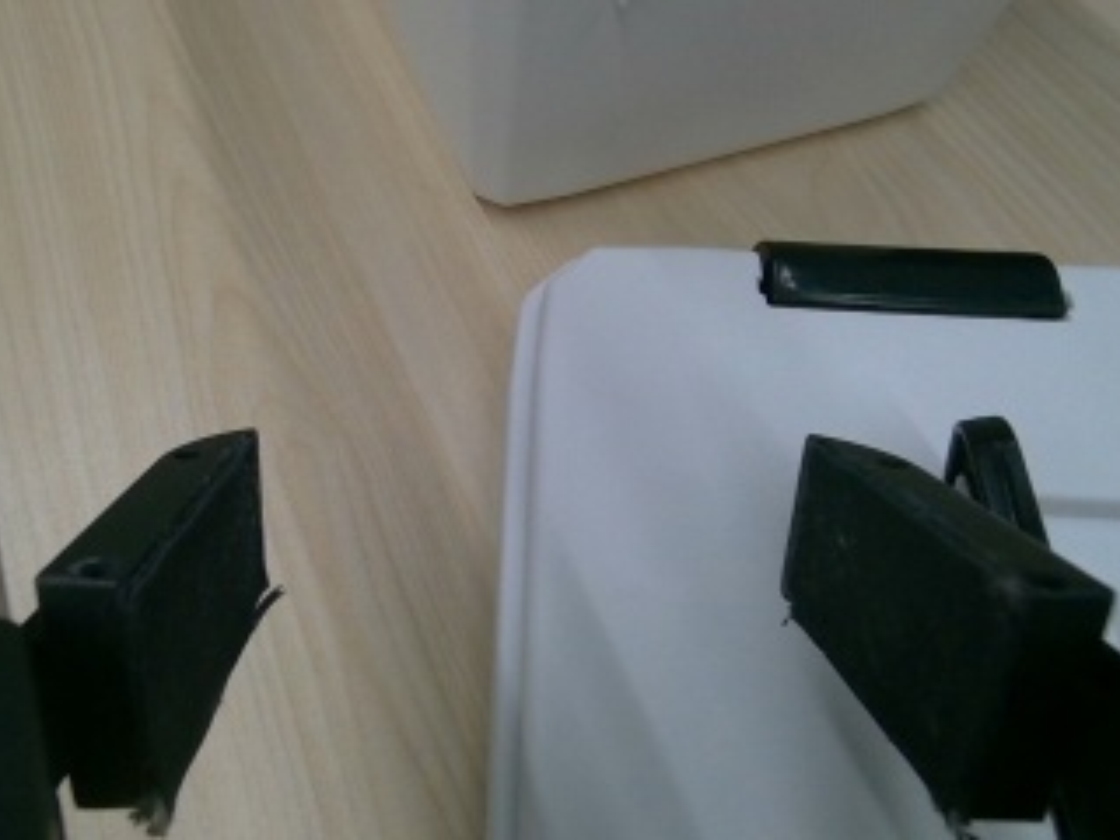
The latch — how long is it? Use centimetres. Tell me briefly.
Somewhere around 7 centimeters.

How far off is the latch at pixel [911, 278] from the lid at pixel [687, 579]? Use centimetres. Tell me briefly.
Approximately 9 centimeters.

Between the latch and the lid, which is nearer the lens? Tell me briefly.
The lid is closer.

